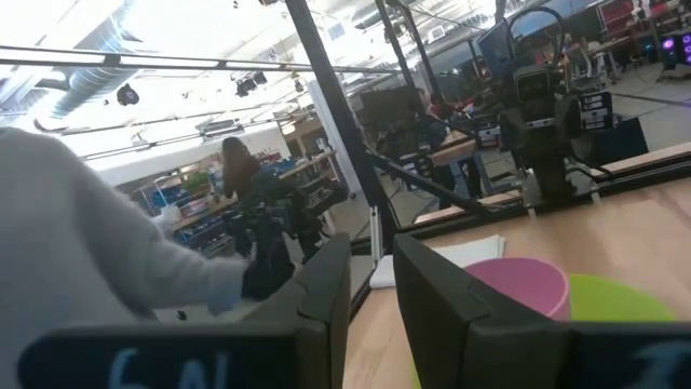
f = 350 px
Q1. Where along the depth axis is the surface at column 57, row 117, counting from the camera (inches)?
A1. Its depth is about 151.0 inches.

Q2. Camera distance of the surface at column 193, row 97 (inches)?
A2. Its depth is about 190.7 inches.

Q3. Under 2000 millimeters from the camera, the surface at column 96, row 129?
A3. No

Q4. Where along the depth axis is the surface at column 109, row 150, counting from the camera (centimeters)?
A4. Approximately 445.0 centimeters.

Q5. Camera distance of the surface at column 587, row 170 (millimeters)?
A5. Roughly 676 millimeters from the viewpoint.

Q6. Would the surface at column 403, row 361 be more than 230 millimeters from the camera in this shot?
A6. Yes

